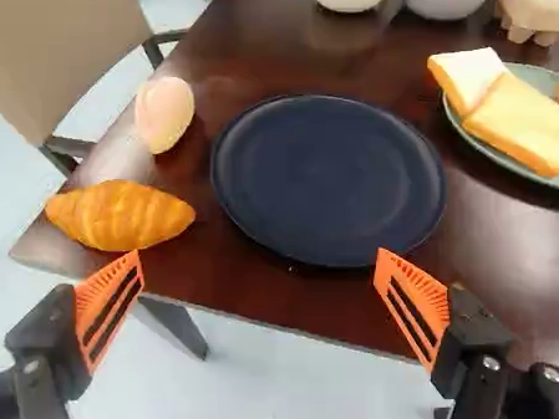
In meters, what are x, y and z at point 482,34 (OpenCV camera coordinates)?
(0.372, -0.323, 0.551)

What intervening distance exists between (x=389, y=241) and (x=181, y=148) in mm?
258

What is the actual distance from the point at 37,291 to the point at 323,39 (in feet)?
3.934

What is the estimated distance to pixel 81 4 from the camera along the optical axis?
0.536 meters

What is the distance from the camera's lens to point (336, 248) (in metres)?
0.283

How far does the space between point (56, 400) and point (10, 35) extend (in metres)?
0.598

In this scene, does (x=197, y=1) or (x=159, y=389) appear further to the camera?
(x=197, y=1)

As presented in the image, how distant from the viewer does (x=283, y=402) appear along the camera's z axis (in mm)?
849

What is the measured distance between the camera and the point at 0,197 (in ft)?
3.963

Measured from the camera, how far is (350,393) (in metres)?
0.865

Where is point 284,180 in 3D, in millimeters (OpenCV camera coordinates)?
(5, -33, 332)

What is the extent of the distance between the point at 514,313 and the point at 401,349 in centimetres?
10.8

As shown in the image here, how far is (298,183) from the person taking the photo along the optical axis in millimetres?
331

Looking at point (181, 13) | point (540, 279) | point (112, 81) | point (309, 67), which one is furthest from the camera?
point (181, 13)

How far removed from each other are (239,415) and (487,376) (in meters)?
0.900

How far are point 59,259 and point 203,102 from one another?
26.6 cm

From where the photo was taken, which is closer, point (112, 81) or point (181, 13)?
point (112, 81)

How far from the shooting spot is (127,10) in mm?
656

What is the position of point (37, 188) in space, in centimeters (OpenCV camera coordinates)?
(-107.3, -9.4, 123.9)

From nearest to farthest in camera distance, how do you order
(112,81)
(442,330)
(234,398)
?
(442,330)
(234,398)
(112,81)

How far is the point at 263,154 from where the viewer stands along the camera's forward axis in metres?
0.351

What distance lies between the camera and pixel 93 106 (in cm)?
154.5

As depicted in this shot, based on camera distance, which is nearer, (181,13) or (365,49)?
(365,49)
